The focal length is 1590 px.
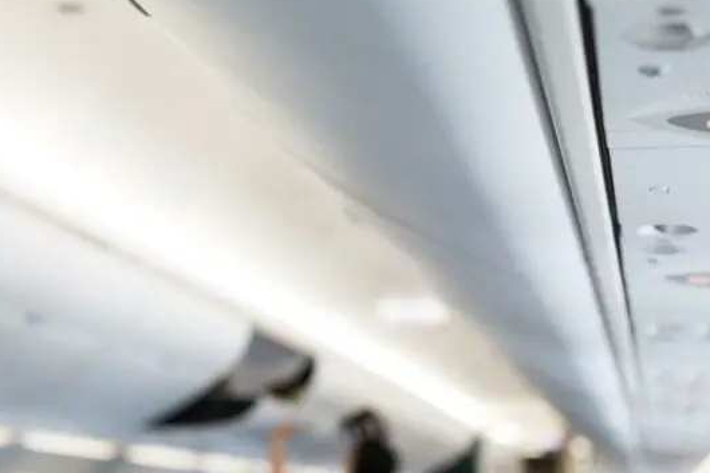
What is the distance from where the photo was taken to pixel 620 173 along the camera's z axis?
13.7 feet

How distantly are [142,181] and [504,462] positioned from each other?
23074mm

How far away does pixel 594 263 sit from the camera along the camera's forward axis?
5.79m

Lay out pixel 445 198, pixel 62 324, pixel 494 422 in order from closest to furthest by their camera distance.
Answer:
pixel 445 198, pixel 62 324, pixel 494 422

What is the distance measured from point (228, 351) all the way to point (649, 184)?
686 cm

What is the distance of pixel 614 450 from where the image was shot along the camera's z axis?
70.1 ft

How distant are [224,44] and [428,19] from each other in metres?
0.51

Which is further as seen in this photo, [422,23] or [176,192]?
[176,192]

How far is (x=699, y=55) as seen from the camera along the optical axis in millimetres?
3012

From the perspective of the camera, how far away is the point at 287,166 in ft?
26.7

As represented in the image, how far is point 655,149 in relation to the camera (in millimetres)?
3850

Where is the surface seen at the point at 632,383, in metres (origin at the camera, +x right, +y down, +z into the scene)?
(1.90, 1.01, 10.92)

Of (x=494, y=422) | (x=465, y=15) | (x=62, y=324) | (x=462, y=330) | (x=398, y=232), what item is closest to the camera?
(x=465, y=15)

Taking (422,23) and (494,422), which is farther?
(494,422)

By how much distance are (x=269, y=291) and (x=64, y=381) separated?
271cm

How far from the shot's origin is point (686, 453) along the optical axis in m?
20.1

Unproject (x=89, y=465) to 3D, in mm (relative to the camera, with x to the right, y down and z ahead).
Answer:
(-2381, 2051, 14155)

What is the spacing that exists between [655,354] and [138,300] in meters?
2.89

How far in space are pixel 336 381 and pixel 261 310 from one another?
2.41 m

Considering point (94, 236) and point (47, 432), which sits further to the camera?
point (47, 432)

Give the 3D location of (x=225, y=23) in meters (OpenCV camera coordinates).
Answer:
(-0.24, -0.39, 2.94)

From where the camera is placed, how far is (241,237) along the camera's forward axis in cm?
1002

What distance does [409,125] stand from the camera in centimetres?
361
